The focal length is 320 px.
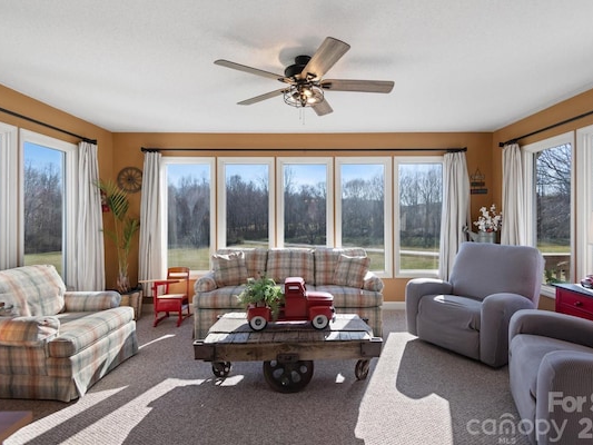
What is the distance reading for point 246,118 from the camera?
410cm

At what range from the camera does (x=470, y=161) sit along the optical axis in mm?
4772

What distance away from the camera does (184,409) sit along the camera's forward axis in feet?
7.64

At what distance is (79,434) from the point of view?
210cm

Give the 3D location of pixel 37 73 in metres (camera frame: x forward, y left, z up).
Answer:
(2.92, 2.29, 1.32)

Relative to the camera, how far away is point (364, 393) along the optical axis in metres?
2.48

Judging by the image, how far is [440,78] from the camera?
2.91m

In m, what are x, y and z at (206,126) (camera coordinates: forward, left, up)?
(4.49, 1.24, 1.33)

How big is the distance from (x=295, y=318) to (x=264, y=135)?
3041 mm

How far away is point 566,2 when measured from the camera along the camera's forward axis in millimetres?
1847

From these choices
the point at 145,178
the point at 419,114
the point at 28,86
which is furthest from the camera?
the point at 145,178

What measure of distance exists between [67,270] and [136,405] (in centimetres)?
253

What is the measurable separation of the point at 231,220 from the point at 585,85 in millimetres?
4418

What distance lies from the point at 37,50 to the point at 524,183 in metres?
5.20

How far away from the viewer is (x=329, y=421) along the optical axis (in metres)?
2.15

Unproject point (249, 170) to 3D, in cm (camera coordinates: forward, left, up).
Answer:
(488, 70, 78)

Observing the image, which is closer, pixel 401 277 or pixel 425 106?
pixel 425 106

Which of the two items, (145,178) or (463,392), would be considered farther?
(145,178)

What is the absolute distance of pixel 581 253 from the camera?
10.8 ft

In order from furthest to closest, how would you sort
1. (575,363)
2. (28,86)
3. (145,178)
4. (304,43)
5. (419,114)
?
(145,178) → (419,114) → (28,86) → (304,43) → (575,363)

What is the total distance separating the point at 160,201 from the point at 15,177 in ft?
5.42

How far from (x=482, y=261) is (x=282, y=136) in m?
3.13

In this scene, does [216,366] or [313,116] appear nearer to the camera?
[216,366]
